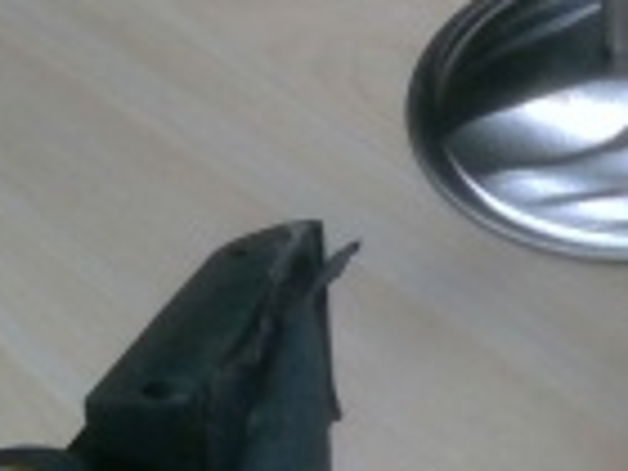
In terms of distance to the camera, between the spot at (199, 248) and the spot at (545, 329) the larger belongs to the spot at (199, 248).
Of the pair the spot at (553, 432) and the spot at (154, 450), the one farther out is the spot at (553, 432).
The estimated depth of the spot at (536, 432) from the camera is 9 inches.
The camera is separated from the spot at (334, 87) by 13 inches.
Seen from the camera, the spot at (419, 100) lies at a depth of 13 inches.
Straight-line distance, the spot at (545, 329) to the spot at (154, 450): 8 inches.
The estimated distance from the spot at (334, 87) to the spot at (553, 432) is 6 inches.
